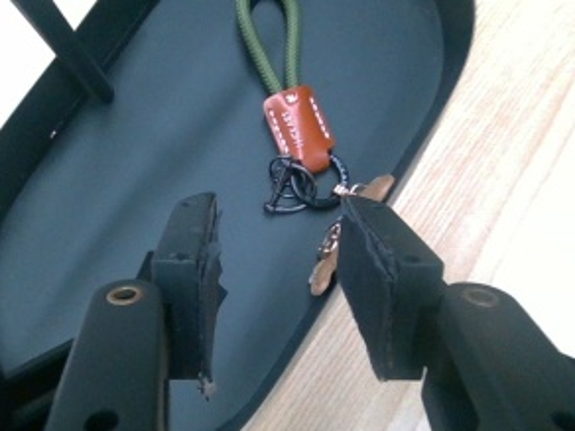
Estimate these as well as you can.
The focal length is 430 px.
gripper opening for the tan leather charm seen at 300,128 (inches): 1.0
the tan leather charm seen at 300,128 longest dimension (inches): 1.6
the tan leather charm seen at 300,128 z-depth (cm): 19.7
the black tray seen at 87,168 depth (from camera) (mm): 209
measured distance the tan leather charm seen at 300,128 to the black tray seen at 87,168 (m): 0.105
